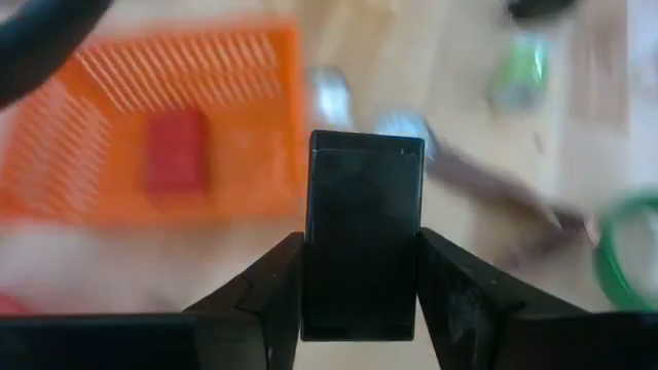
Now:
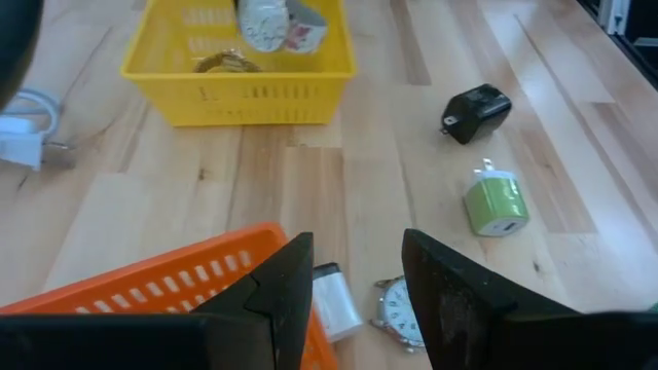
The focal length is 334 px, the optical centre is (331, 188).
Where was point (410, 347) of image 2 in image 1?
hidden
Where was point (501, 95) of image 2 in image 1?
out of view
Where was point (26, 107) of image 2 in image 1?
out of view
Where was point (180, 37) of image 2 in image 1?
out of view
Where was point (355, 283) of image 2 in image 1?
[363, 106]
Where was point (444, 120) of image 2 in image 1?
out of view
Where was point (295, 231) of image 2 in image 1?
[328, 58]
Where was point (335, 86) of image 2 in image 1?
out of view
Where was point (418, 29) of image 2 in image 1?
out of view
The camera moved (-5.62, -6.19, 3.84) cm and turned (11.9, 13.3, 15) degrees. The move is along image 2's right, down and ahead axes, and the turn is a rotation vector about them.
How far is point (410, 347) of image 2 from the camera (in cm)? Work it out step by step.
In image 1: hidden, so can't triangulate
Depth ~ 18.1 cm
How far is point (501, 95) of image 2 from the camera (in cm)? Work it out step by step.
In image 1: out of view, so can't triangulate
Depth ~ 25.8 cm
